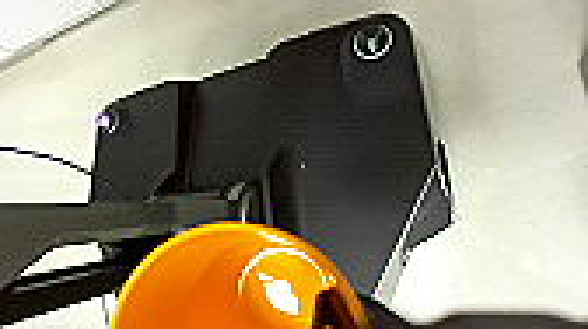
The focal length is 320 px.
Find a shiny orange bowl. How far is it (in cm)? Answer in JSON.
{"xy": [229, 285], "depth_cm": 16.9}
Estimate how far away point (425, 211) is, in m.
0.40
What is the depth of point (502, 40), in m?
0.65
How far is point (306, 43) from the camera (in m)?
0.50
